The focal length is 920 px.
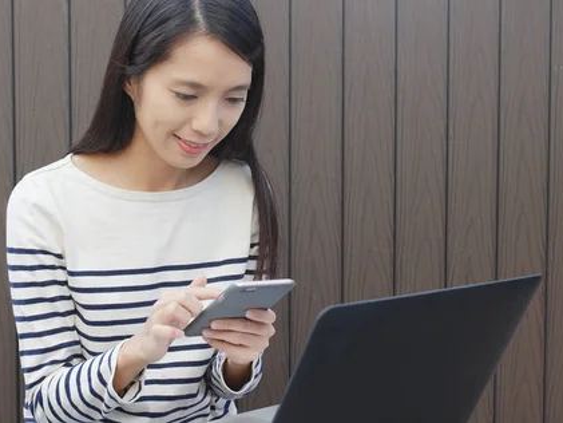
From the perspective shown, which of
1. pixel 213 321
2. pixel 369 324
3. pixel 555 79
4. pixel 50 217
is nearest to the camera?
pixel 369 324

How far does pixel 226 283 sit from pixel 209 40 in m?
0.41

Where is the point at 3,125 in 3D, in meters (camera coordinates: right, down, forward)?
(-0.60, -0.18, 1.94)

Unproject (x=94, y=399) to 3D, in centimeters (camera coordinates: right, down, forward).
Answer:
(-26, 26, 125)

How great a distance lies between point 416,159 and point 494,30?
1.23 ft

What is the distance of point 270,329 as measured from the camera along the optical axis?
4.01 ft

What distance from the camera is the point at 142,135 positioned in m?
1.48

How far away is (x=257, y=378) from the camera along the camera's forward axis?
1482 mm

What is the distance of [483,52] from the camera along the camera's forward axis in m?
2.27

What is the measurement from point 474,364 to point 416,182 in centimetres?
128

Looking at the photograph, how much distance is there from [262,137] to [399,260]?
0.45 metres

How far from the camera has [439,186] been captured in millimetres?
2259

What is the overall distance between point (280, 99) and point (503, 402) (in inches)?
37.9

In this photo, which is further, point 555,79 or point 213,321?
point 555,79

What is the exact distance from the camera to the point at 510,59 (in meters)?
2.28

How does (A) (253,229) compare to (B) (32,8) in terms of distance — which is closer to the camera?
(A) (253,229)

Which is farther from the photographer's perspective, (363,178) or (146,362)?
(363,178)

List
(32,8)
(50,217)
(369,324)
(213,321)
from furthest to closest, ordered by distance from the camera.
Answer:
(32,8)
(50,217)
(213,321)
(369,324)

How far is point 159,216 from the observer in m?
1.47

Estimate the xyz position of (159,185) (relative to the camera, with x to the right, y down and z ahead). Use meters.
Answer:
(-0.20, -0.04, 1.51)

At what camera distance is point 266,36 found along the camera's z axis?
2.11 m

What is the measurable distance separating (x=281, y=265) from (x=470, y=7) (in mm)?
783

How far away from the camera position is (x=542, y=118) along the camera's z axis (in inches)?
91.1
